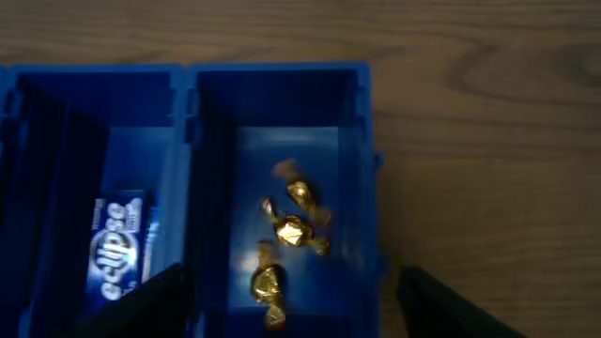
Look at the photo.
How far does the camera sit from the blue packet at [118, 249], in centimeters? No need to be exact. 21 cm
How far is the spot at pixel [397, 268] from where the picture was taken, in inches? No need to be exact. 9 in
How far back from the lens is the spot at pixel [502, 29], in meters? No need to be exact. 0.27 m
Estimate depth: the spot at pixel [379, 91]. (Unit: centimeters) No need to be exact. 25 cm
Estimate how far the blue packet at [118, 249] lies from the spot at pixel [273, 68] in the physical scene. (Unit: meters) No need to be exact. 0.16 m
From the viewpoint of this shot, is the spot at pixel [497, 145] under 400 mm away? yes
